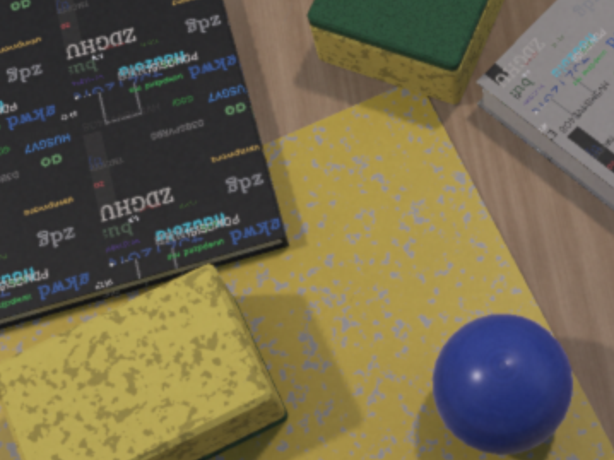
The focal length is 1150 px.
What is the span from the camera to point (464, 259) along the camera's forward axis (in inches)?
17.35

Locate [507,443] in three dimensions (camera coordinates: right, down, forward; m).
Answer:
(0.067, 0.072, 0.378)

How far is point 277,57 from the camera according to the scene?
19.20 inches

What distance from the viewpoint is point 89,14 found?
1.623 feet

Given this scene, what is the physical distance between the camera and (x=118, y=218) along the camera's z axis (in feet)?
1.500

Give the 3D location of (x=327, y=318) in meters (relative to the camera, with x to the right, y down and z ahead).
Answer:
(0.008, 0.034, 0.440)

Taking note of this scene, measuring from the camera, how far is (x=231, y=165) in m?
0.459

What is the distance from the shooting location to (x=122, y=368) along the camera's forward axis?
40.5cm

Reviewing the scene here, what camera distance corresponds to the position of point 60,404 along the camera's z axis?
1.324 feet

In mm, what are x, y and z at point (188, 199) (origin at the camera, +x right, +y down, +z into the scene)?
(-45, -12, 456)

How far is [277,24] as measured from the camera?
49.4 centimetres

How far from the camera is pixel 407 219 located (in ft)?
1.477
